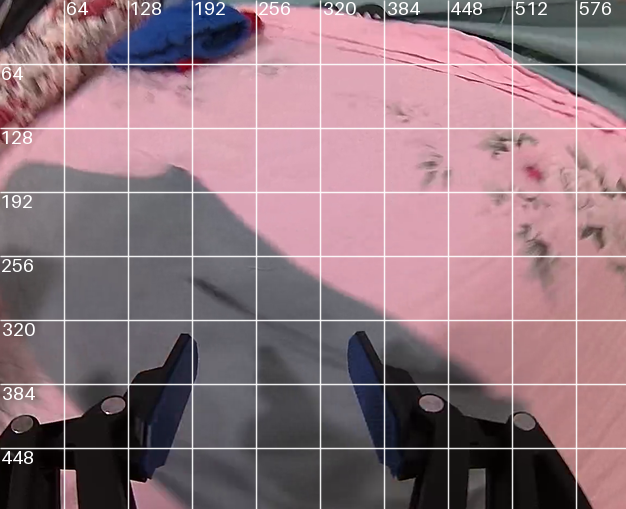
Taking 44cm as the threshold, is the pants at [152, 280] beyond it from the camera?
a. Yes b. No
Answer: b
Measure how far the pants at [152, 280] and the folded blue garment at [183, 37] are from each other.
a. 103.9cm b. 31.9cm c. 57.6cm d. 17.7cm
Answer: b
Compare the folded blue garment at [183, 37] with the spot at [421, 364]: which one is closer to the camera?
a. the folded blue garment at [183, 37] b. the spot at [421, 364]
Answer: b
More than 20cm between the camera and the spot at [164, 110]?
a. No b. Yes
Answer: b
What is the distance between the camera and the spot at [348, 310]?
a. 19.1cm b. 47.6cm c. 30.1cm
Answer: a
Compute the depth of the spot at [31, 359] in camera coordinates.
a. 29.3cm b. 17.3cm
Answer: b
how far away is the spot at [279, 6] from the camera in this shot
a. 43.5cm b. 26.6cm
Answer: a
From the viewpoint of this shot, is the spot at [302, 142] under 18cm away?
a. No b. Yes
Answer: a
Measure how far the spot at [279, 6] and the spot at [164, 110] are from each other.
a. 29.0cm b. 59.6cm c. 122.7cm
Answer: a
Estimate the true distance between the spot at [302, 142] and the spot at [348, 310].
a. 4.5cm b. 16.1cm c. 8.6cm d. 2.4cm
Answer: b
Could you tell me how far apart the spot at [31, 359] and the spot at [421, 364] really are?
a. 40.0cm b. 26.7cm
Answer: b
